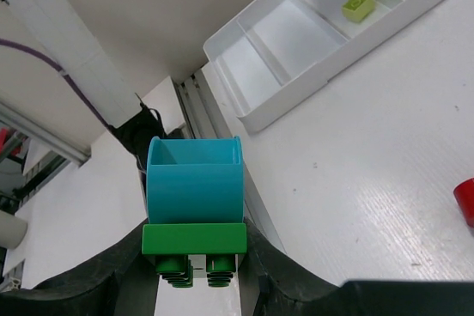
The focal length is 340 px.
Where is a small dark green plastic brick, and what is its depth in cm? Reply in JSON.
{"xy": [177, 238], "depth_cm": 10.2}
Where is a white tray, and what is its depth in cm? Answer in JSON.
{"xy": [292, 39], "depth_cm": 57.4}
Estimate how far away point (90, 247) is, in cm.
64.7
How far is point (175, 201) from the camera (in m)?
0.109
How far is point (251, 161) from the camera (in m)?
0.503
